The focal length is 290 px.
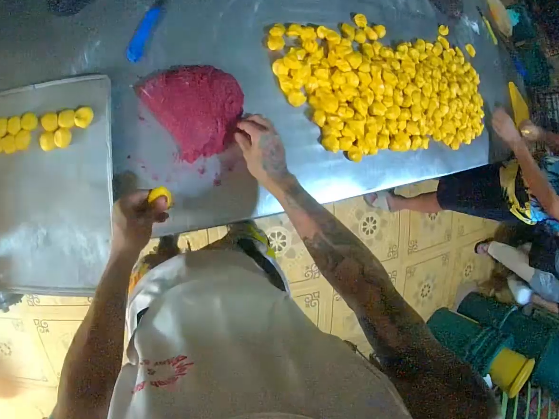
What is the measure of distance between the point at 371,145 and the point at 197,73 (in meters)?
0.423

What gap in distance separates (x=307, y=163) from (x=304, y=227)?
200 mm

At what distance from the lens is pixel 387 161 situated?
69.5 cm

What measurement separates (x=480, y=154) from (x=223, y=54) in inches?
34.67

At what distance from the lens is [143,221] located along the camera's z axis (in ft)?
1.465

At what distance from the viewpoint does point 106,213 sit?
504mm

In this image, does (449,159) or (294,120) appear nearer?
(294,120)

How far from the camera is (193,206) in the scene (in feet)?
1.936

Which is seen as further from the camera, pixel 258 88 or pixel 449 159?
pixel 449 159

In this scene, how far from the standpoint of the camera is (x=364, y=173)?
26.85 inches

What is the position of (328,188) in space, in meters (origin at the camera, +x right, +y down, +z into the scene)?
(0.113, -0.047, 0.670)

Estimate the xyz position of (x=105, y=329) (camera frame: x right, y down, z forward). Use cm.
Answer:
(-23.5, 17.6, 33.4)

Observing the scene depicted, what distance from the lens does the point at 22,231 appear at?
0.433 meters

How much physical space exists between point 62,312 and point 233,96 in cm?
142.1

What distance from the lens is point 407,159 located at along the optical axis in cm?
72.1

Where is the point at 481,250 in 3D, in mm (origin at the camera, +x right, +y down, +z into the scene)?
(1603, 330, 1868)

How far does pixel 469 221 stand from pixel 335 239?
6.231ft

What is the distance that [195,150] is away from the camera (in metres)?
0.557

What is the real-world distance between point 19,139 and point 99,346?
447 mm

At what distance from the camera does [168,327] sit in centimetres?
33.5
